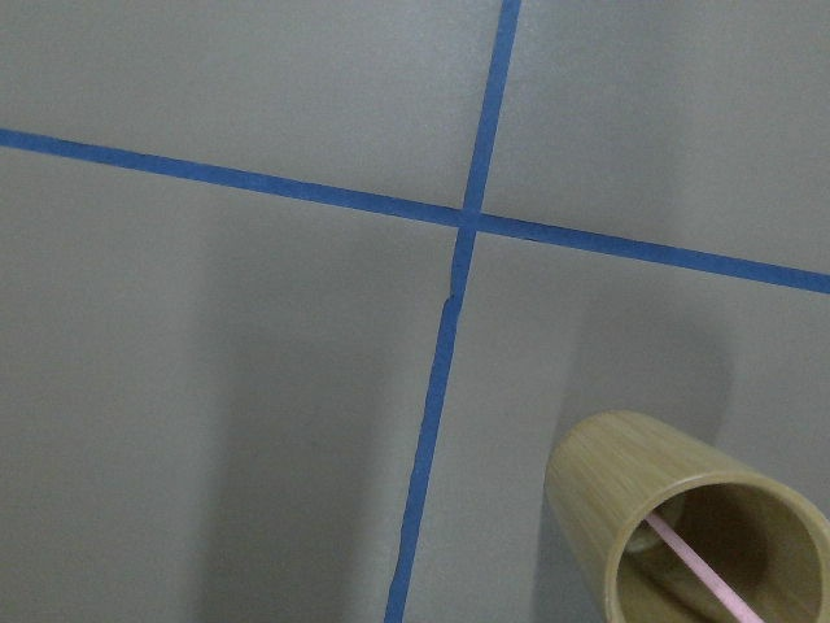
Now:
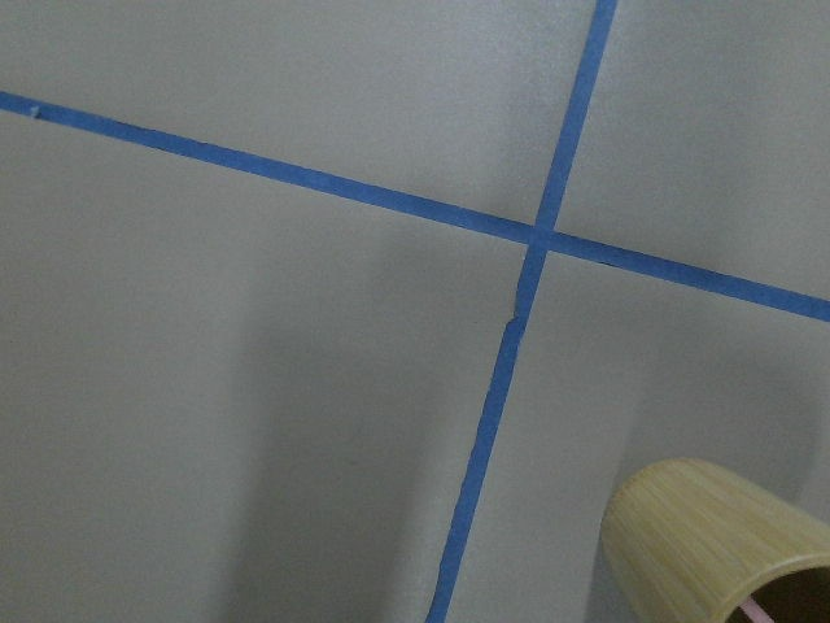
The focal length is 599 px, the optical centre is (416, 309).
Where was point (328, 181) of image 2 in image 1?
[267, 181]
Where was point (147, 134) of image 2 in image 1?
[89, 149]
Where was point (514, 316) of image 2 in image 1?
[450, 294]
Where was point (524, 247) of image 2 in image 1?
[455, 229]
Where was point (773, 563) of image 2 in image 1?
[666, 487]
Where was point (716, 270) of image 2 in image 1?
[630, 237]
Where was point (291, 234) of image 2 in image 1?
[235, 234]
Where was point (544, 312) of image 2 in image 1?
[477, 288]
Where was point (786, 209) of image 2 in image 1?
[688, 177]
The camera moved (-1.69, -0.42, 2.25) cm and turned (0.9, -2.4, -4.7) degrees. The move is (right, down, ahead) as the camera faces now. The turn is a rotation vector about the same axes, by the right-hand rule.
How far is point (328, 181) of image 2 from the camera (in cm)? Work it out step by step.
Match in image 1: (267, 181)
Lens distortion: small
With the camera's turn undone = (267, 181) rotated by (-0.9, 2.4, 4.7) degrees = (304, 181)
Parallax in x = 304 - 328 = -24 px
Pixels from centre = 304 - 416 = -112 px
Depth = (focal length × move right - pixels from centre × move ahead) / parallax = (599 × (-1.69) - (-112) × 2.25) / (-24) = (-1012.31 - (-252)) / (-24) = -760.31 / (-24) = 31.7 cm
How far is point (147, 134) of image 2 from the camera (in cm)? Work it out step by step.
Match in image 1: (89, 149)
Lens distortion: small
With the camera's turn undone = (89, 149) rotated by (-0.9, 2.4, 4.7) degrees = (135, 138)
Parallax in x = 135 - 147 = -12 px
Pixels from centre = 135 - 416 = -281 px
Depth = (focal length × move right - pixels from centre × move ahead) / parallax = (599 × (-1.69) - (-281) × 2.25) / (-12) = (-1012.31 - (-632.25)) / (-12) = -380.06 / (-12) = 31.7 cm
